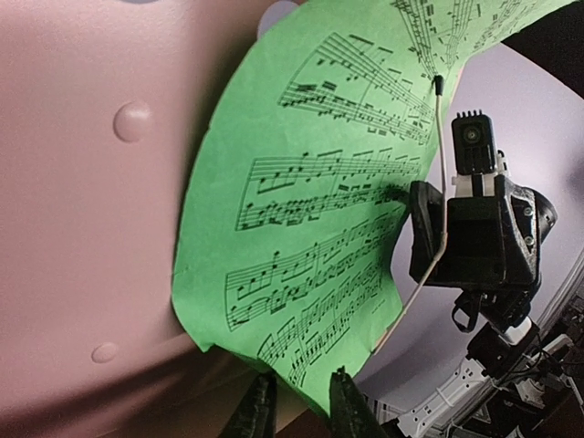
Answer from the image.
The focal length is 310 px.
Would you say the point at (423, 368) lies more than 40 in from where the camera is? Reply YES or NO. NO
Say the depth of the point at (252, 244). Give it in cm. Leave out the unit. 9.3
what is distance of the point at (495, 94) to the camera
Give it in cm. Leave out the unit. 49.9
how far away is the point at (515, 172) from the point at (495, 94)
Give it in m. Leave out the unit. 0.165
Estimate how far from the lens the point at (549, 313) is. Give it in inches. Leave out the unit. 21.5
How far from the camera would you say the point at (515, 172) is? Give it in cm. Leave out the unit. 52.5
